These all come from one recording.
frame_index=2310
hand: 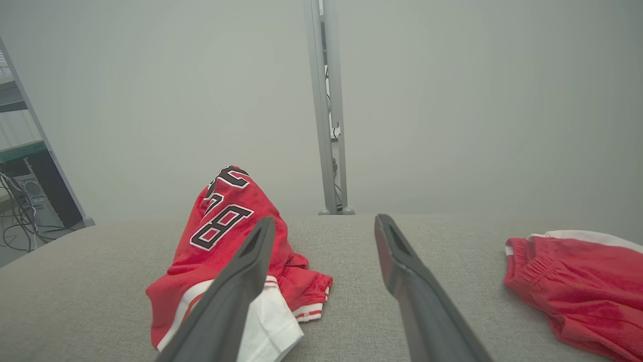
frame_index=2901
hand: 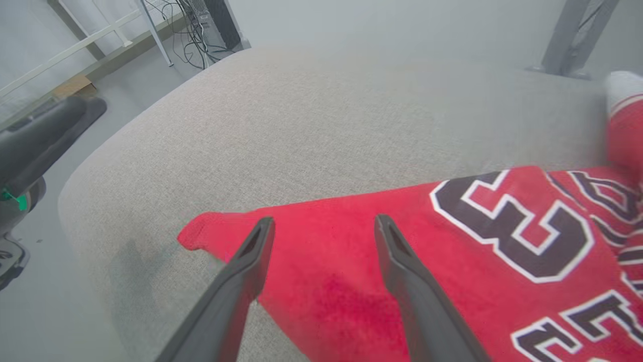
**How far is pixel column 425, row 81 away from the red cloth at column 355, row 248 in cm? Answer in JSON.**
{"result_cm": 24.9}

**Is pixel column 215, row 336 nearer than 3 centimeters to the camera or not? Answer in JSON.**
{"result": false}

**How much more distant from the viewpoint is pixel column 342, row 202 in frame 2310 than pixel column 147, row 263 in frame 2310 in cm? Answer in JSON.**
{"result_cm": 39.3}

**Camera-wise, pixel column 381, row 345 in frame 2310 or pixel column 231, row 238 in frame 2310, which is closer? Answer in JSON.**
{"result": "pixel column 381, row 345 in frame 2310"}

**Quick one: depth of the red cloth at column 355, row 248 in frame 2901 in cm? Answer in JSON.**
{"result_cm": 15.3}

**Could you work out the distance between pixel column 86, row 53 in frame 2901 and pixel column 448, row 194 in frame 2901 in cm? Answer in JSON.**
{"result_cm": 228.4}

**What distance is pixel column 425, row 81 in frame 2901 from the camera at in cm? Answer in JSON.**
{"result_cm": 29.7}

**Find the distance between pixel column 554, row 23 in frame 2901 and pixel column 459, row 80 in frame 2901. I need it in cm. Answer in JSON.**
{"result_cm": 33.8}

